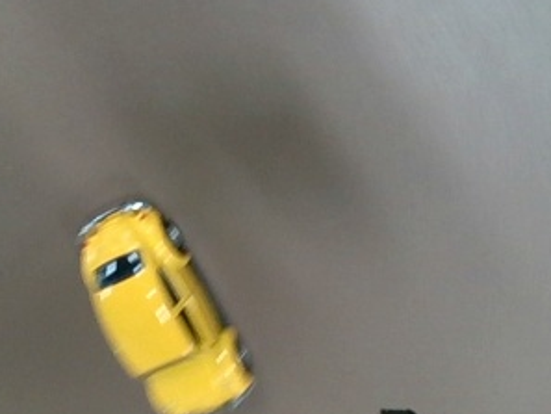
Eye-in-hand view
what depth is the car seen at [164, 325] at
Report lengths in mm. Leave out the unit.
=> 318
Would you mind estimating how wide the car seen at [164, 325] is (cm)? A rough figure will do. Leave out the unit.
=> 5
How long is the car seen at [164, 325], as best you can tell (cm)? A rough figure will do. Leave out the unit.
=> 11
